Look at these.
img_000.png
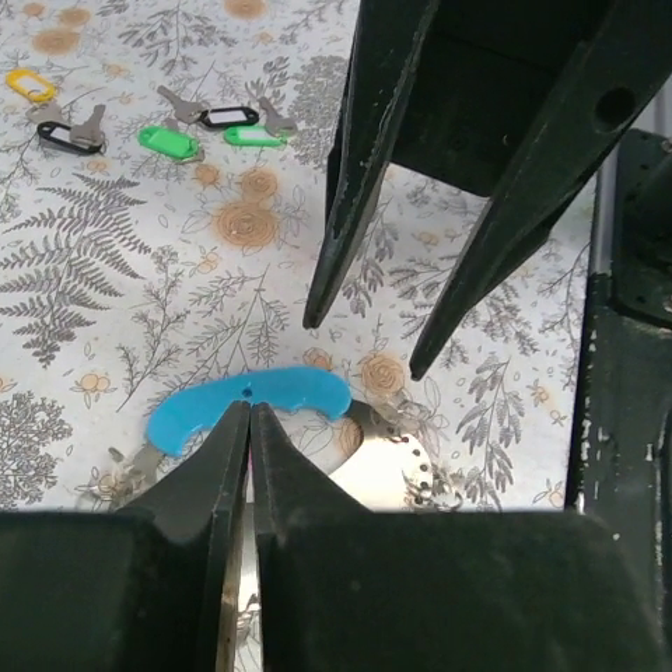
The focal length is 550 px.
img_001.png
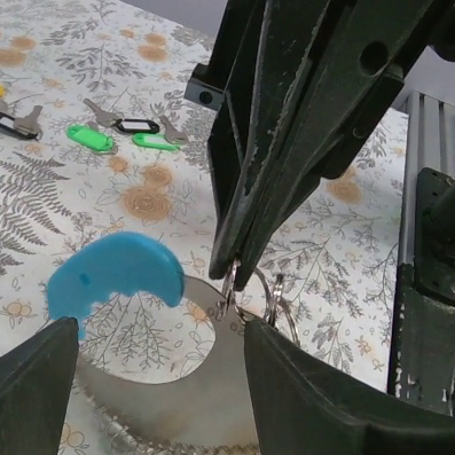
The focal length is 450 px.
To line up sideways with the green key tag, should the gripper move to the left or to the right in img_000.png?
Left
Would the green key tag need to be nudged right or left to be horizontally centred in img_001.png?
Right
